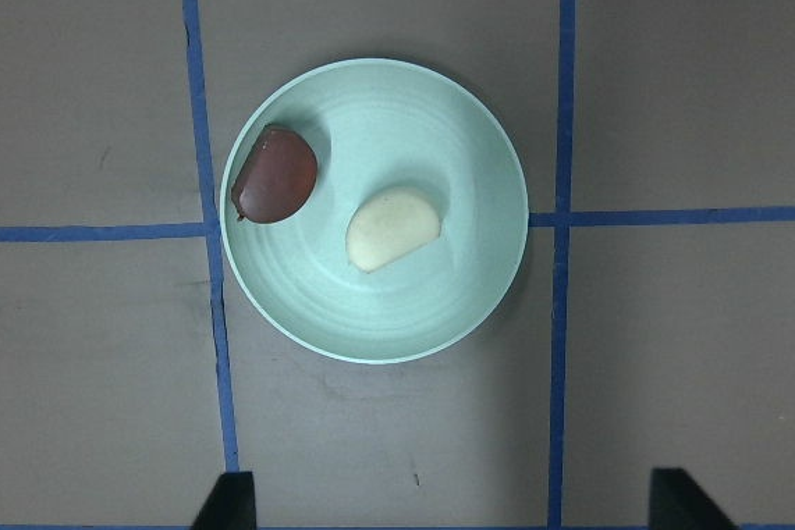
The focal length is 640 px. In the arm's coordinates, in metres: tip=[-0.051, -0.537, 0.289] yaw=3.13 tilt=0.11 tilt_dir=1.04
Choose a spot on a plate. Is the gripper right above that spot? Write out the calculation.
Plate: pixel (386, 123)
Going straight down, the gripper lands at: (437, 255)
Offset right in the picture ≈ -0.034 m
Offset up in the picture ≈ 0.090 m
Picture right, in the arm's axes = (cos(yaw), sin(yaw)) = (cos(3.13), sin(3.13)) = (-1.000, 0.012)
Picture up, in the arm's axes = (-sin(yaw), cos(yaw)) = (-0.012, -1.000)
Move = offset right * picture right + offset up * picture up = -0.034 * (-1.000, 0.012) + 0.090 * (-0.012, -1.000) = (0.033, -0.090) m
New position = tip + move = (-0.051, -0.537) + (0.033, -0.090) = (-0.018, -0.627) m
Length of the move = sqrt(0.033^2 + (-0.090)^2) = 0.096 m
Lined up (within 0.02 m)? 0.096 >= 0.02, so no
